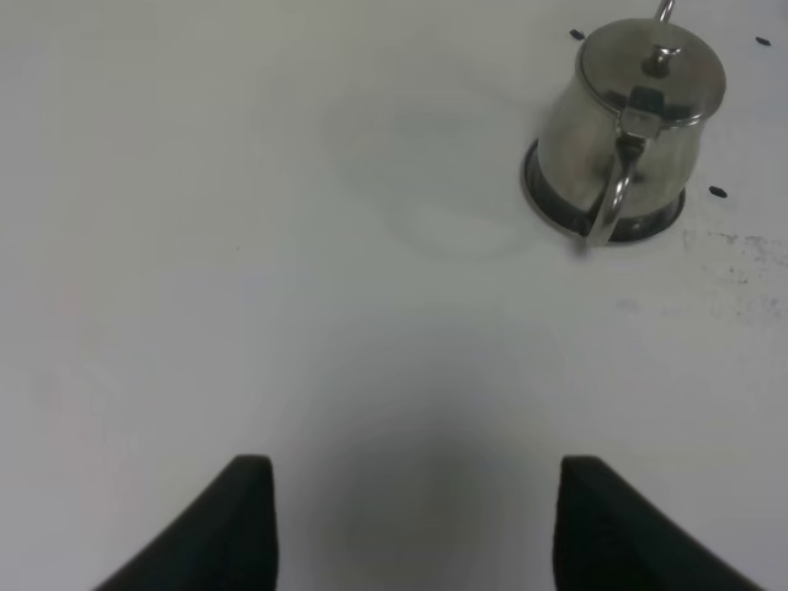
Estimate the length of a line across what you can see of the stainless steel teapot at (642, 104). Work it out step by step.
True size ≈ 11.1 cm
Edges: (579, 233), (680, 29)
Size in pixels = √((680 − 579)² + (233 − 29)²) = 228 px
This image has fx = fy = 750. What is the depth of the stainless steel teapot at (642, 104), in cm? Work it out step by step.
Depth = focal length × true size ÷ size in pixels = 750 × 11.1 ÷ 228 = 36.5 cm
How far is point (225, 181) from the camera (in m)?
0.431
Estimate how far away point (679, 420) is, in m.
0.364
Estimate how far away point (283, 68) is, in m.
0.482
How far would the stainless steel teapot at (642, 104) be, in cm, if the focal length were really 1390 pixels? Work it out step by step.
Depth = focal length × true size ÷ size in pixels = 1390 × 11.1 ÷ 228 = 67.7 cm
